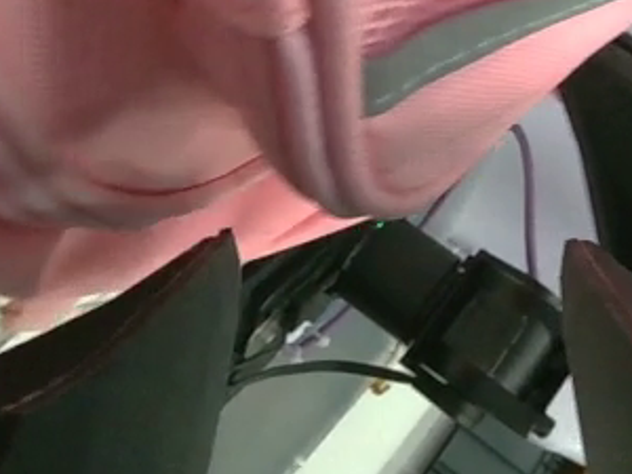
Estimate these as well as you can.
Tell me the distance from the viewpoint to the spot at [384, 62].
10.8cm
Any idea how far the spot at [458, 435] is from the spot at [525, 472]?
25.9cm
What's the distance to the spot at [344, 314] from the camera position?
61.6cm
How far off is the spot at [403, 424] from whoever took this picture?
276.3cm
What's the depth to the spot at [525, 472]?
276.6cm
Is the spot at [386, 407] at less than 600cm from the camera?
yes
